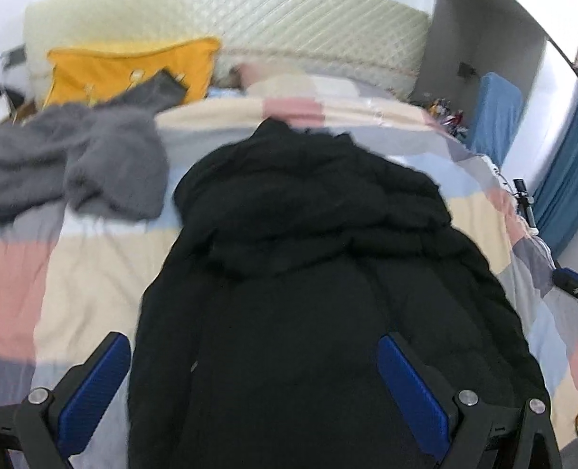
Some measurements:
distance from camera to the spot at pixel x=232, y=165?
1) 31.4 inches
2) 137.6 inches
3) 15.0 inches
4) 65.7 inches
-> 3)
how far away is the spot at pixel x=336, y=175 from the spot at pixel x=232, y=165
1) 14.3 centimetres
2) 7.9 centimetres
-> 1)
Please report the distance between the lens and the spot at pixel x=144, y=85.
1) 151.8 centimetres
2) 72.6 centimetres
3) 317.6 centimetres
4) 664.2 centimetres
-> 2)
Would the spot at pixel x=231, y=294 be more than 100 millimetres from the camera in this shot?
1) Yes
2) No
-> 1)
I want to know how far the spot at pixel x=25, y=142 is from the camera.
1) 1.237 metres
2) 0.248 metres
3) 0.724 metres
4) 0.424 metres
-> 4)
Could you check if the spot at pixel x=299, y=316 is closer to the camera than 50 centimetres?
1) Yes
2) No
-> 1)
